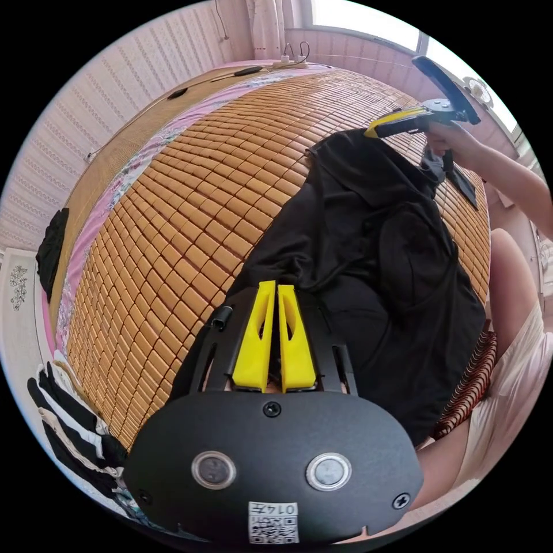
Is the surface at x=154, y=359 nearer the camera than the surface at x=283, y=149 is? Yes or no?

yes

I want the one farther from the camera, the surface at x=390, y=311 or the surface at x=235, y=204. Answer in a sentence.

The surface at x=235, y=204 lies farther out.

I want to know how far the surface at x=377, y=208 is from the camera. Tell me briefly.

19.1 centimetres.

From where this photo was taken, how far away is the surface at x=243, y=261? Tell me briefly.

About 20.1 centimetres.

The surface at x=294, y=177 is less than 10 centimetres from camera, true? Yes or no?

no

